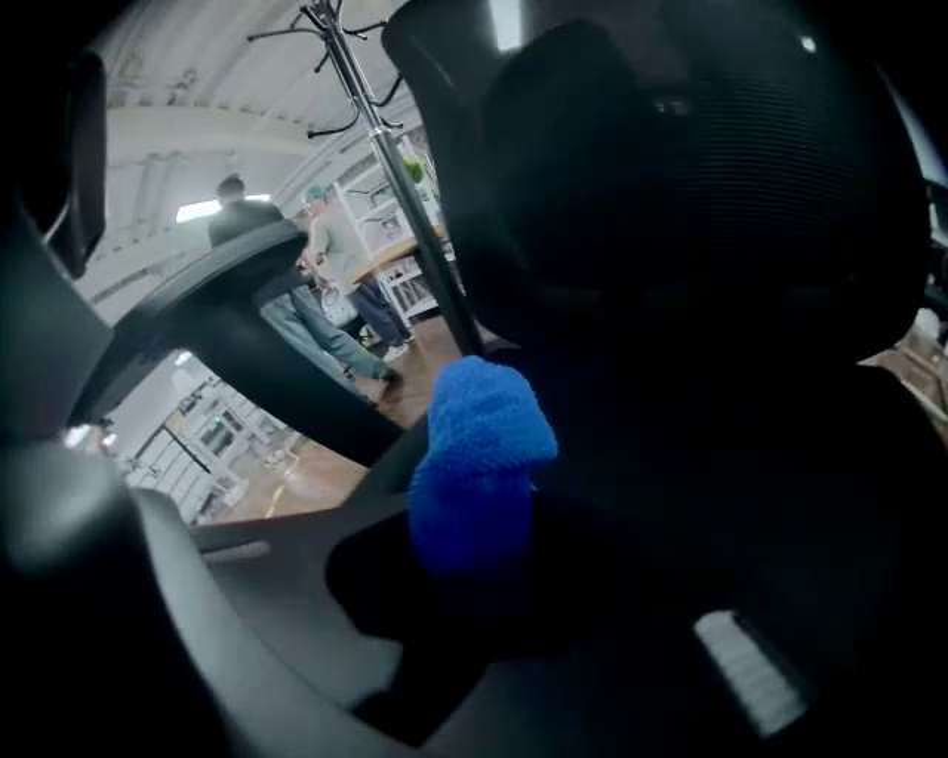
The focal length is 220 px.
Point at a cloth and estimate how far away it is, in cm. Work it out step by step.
Position in the image: (489, 430)
Endpoints: (422, 459), (530, 486)
Size in the image = √((530 − 422)² + (486 − 459)²) = 111 px
Real size ≈ 3.7 cm
Depth = focal length × real size / size in the image = 220 × 3.7 / 111 = 7.3 cm
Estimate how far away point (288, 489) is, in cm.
113.1
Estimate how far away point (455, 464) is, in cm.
6.5
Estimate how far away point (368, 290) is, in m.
1.71
